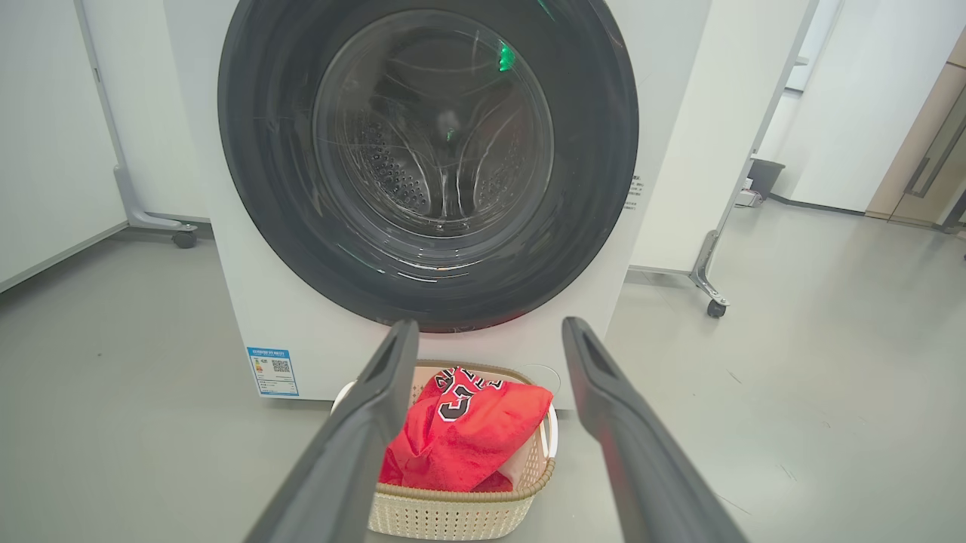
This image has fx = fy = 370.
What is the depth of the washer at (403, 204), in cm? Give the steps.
True size ≈ 59.3 cm
Edge pixels: (207, 204), (645, 204)
Size in the image = 645 − 207 = 438 px
Depth = focal length × true size ÷ size in the image = 370 × 59.3 ÷ 438 = 50.1 cm
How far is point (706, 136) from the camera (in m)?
1.04
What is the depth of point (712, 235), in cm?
116.5
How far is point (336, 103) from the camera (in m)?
0.45
